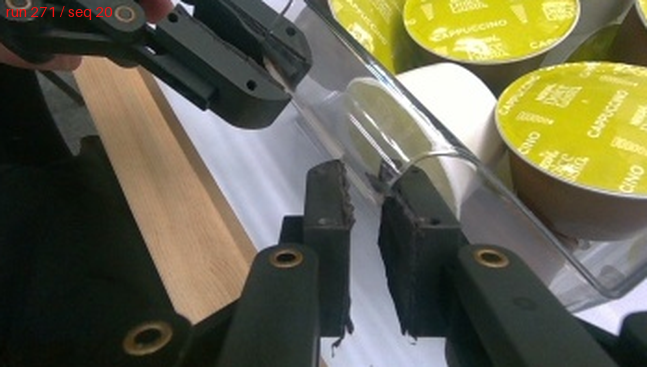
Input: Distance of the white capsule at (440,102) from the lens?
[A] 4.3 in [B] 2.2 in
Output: [A]
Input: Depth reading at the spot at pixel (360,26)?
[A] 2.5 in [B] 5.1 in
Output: [B]
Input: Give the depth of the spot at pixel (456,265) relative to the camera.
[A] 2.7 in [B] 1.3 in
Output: [A]
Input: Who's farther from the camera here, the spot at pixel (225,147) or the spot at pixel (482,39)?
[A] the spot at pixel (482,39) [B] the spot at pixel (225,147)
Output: [B]
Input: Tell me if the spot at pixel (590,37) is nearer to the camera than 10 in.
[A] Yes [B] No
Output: [A]
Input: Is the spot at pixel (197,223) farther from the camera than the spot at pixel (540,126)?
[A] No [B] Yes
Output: [B]
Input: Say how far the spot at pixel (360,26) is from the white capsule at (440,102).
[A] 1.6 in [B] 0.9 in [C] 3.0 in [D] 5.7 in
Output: [A]
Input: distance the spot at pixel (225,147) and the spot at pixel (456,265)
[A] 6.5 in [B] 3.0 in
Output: [A]
